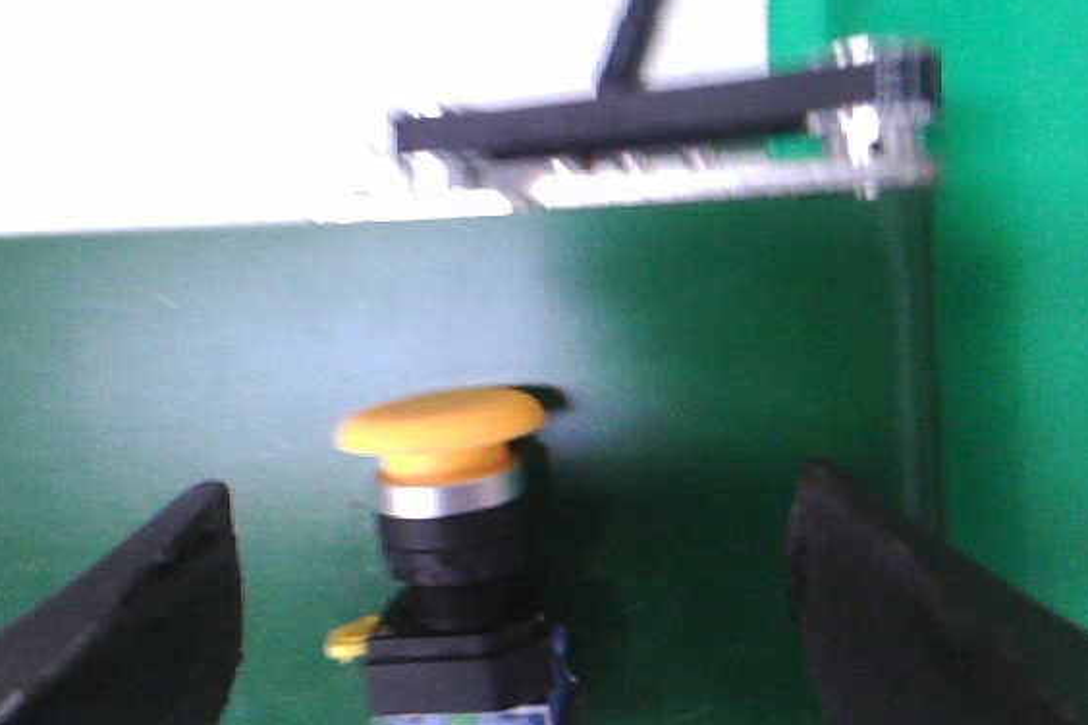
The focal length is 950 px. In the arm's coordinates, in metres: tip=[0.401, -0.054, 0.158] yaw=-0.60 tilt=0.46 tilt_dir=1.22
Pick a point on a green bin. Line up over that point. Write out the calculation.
Green bin: at (1015, 78)
Spot straight below the gripper: (574, 474)
Error right in the image ≈ 0.109 m
Error up in the image ≈ 0.090 m
Image right, in the arm's axes = (cos(yaw), sin(yaw)) = (cos(-0.60), sin(-0.60)) = (0.825, -0.565)
Image up, in the arm's axes = (-sin(yaw), cos(yaw)) = (0.565, 0.825)
Move = error right × image right + error up × image up = 0.109 × (0.825, -0.565) + 0.090 × (0.565, 0.825) = (0.141, 0.013) m
Goal = tip + move = (0.401, -0.054) + (0.141, 0.013) = (0.542, -0.041) m
Distance to move = √(0.141² + 0.013²) = 0.142 m
Lined up before moving (within 0.02 m)? 0.142 ≥ 0.02, so no
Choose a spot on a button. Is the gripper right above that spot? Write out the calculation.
Button: at (456, 589)
Spot straight below the gripper: (574, 474)
Error right in the image ≈ -0.020 m
Error up in the image ≈ -0.017 m
Image right, in the arm's axes = (cos(yaw), sin(yaw)) = (cos(-0.60), sin(-0.60)) = (0.825, -0.565)
Image up, in the arm's axes = (-sin(yaw), cos(yaw)) = (0.565, 0.825)
Move = error right × image right + error up × image up = -0.020 × (0.825, -0.565) + (-0.017) × (0.565, 0.825) = (-0.026, -0.003) m
Goal = tip + move = (0.401, -0.054) + (-0.026, -0.003) = (0.375, -0.057) m
Distance to move = √((-0.026)² + (-0.003)²) = 0.026 m
Lined up (within 0.02 m)? 0.026 ≥ 0.02, so no
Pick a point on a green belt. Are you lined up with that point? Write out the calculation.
Green belt: at (128, 367)
Spot straight below the gripper: (574, 474)
Error right in the image ≈ -0.093 m
Error up in the image ≈ 0.024 m
Image right, in the arm's axes = (cos(yaw), sin(yaw)) = (cos(-0.60), sin(-0.60)) = (0.825, -0.565)
Image up, in the arm's axes = (-sin(yaw), cos(yaw)) = (0.565, 0.825)
Move = error right × image right + error up × image up = -0.093 × (0.825, -0.565) + 0.024 × (0.565, 0.825) = (-0.063, 0.072) m
Goal = tip + move = (0.401, -0.054) + (-0.063, 0.072) = (0.338, 0.018) m
Distance to move = √((-0.063)² + 0.072²) = 0.096 m
Lined up (within 0.02 m)? 0.096 ≥ 0.02, so no
